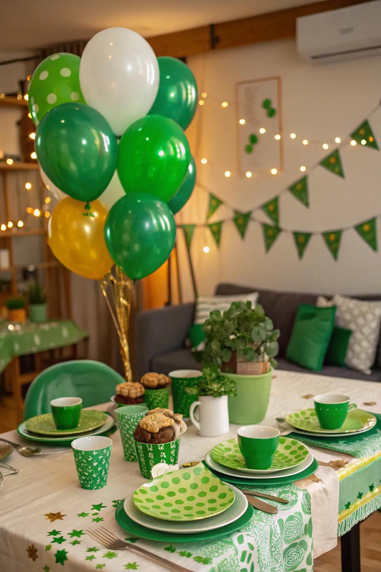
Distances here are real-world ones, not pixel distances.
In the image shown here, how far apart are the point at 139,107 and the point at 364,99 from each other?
237 cm

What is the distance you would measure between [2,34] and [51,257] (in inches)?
70.4

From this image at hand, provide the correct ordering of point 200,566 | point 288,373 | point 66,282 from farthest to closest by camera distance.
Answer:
1. point 66,282
2. point 288,373
3. point 200,566

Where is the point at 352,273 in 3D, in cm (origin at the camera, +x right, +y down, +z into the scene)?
(105, -8, 388)

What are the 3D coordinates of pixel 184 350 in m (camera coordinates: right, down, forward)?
(-0.04, 0.42, 3.92)

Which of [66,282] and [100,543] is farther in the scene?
[66,282]

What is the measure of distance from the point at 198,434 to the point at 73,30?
382 cm

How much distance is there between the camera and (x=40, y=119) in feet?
6.26

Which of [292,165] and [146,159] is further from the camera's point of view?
[292,165]

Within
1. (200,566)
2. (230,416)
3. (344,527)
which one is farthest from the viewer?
(230,416)

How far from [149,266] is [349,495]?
82 cm

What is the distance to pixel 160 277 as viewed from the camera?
15.8 ft

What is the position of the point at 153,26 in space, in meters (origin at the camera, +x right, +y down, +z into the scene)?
(-0.27, -1.84, 4.25)

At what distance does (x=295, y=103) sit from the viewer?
402cm

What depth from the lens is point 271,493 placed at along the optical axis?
1069 millimetres

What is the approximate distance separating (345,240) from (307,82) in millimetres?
1070

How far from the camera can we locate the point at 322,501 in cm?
111

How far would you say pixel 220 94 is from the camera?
14.4ft

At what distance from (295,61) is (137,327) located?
205cm

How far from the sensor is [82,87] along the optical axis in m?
1.77

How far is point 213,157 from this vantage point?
14.8 feet

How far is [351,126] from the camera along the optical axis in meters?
3.79

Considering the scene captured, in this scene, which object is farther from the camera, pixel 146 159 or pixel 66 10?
pixel 66 10
